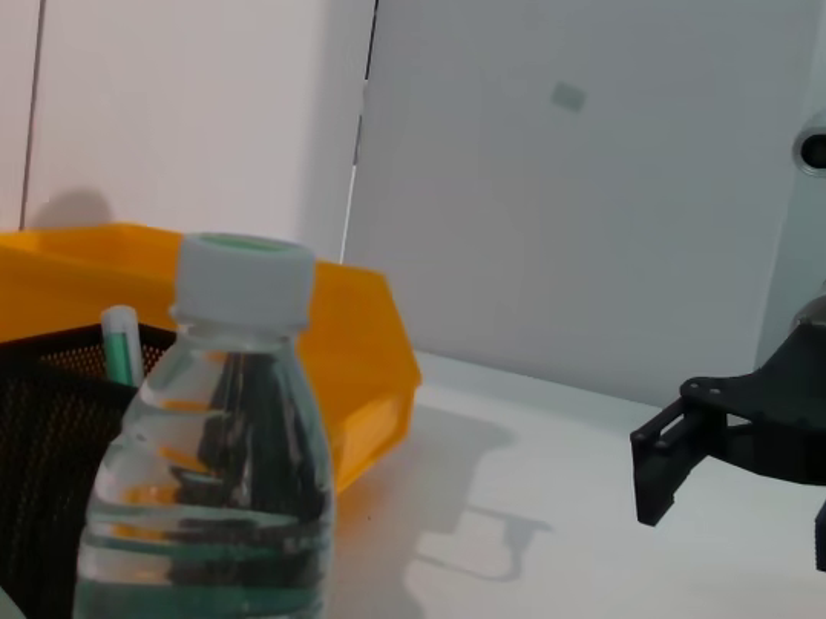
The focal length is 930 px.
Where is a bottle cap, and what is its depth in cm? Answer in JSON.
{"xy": [236, 281], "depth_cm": 20.1}
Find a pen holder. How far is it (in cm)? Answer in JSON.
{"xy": [63, 411], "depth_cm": 33.6}
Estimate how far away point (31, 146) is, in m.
0.534
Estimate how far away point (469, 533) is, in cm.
51.0
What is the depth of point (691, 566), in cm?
51.5
